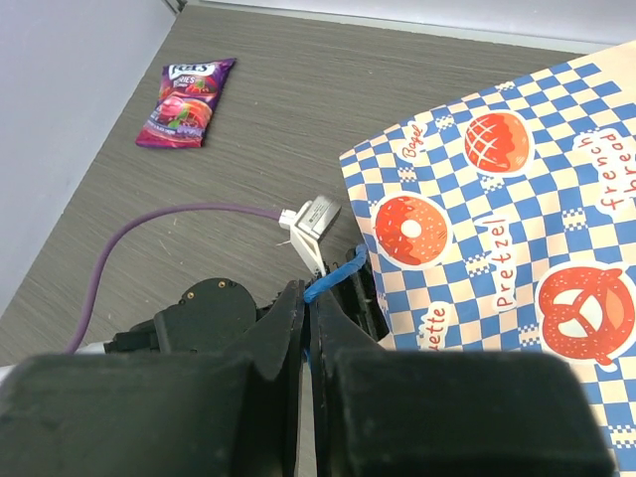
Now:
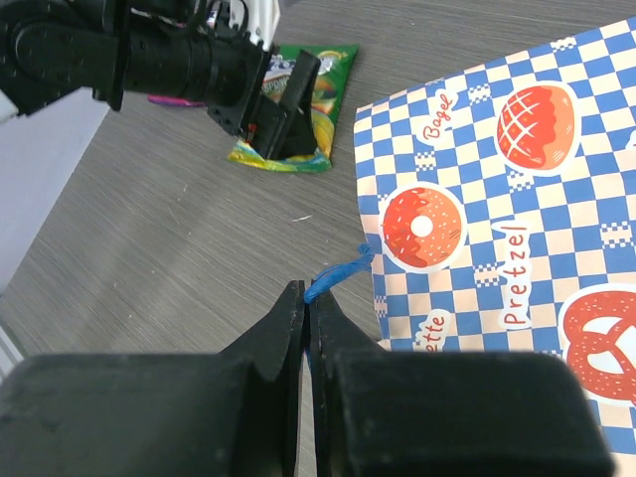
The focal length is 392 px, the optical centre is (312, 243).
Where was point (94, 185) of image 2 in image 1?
[85, 224]
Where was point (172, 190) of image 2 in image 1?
[162, 224]
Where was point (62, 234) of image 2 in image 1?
[52, 272]
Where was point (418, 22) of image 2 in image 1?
[376, 71]
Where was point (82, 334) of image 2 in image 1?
hidden
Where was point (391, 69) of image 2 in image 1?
[355, 110]
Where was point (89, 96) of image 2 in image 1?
[78, 142]
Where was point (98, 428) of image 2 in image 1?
on the gripper
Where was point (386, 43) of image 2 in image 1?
[349, 89]
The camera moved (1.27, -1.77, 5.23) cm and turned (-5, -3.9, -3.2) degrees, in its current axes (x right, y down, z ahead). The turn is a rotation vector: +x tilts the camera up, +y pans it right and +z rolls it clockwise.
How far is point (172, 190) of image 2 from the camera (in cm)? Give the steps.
Same point in image 1: (162, 224)
Lens distortion: small
Corrected for the turn = (162, 224) rotated by (5, 3.9, 3.2) degrees = (193, 183)
Disparity in x = 193 - 172 = 21 px
Pixels from centre = 193 - 312 = -119 px
Depth = (focal length * move right - pixels from centre * move ahead) / disparity = (392 * 1.27 - (-119) * 5.23) / 21 = (497.84 - (-622.37)) / 21 = 1120.21 / 21 = 53.3 cm
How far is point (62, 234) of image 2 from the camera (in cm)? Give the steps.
Same point in image 1: (52, 272)
Lens distortion: small
Corrected for the turn = (52, 272) rotated by (5, 3.9, 3.2) degrees = (89, 224)
Disparity in x = 89 - 62 = 27 px
Pixels from centre = 89 - 312 = -223 px
Depth = (focal length * move right - pixels from centre * move ahead) / disparity = (392 * 1.27 - (-223) * 5.23) / 27 = (497.84 - (-1166.29)) / 27 = 1664.13 / 27 = 61.6 cm
